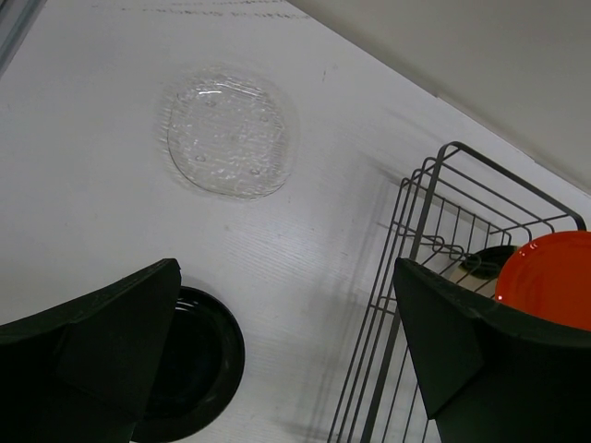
Turned upside down by a half turn, would the image show the rack at pixel (452, 212) in its right half?
Options: no | yes
no
After exchanging the two side halves of this picture, would the left half contain the part of the orange plate at pixel (545, 281)?
Options: yes | no
yes
